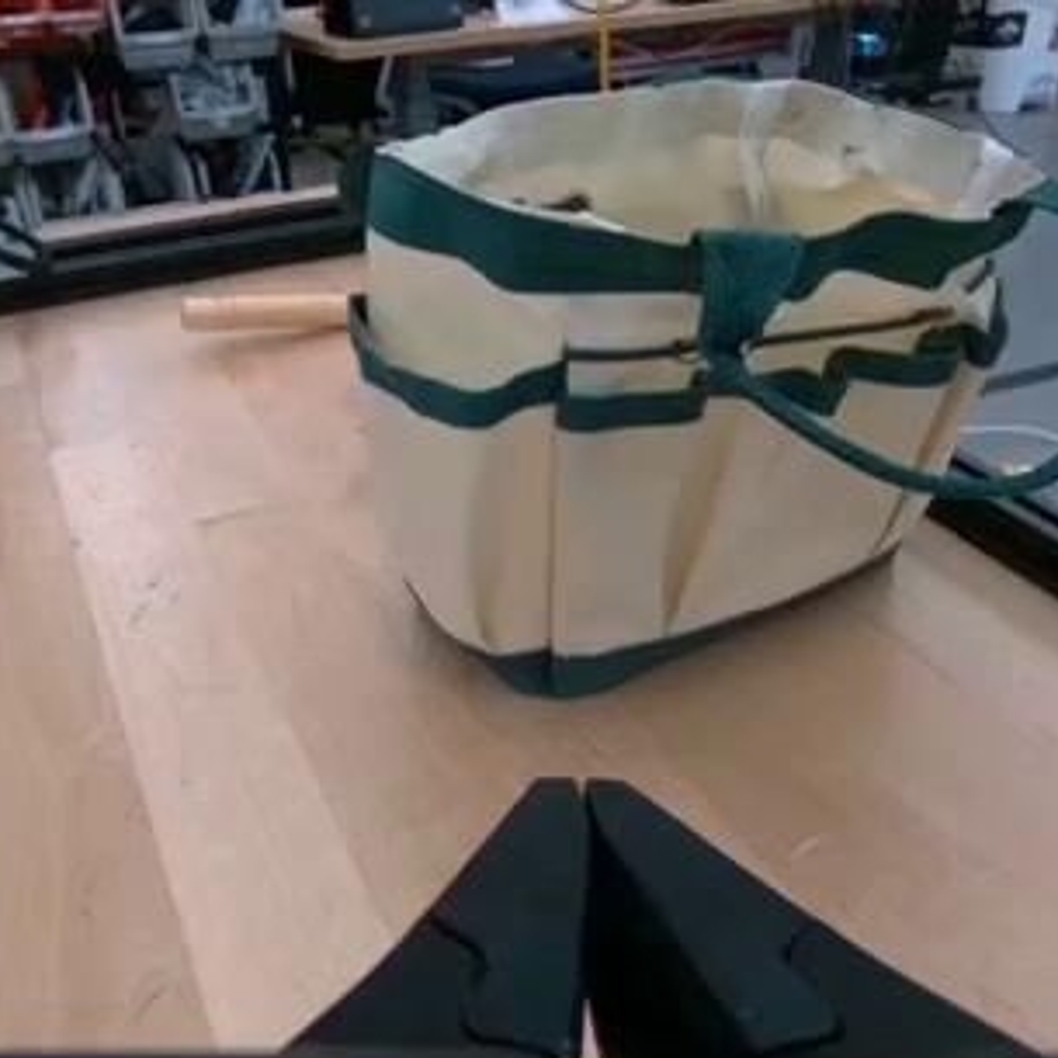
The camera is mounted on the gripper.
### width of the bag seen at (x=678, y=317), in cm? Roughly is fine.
19 centimetres

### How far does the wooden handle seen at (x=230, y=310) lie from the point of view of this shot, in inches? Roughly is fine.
24 inches

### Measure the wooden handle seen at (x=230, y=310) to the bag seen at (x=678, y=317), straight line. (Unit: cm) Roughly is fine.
40 centimetres

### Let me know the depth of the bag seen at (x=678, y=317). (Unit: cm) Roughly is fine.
26 centimetres

